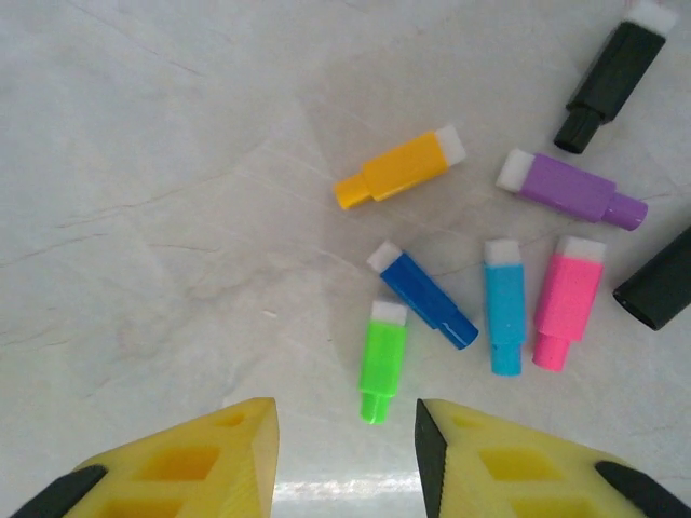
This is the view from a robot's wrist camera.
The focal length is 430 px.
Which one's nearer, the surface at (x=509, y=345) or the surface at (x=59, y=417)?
surface at (x=509, y=345)

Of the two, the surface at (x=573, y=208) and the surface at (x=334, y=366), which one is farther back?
surface at (x=334, y=366)

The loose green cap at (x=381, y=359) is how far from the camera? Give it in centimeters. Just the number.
13.5

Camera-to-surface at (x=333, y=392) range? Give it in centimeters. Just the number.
15.1

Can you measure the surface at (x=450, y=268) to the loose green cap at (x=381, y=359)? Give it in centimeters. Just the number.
3.7

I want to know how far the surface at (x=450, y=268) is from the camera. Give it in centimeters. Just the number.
13.9

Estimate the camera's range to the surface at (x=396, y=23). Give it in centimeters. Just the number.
13.4

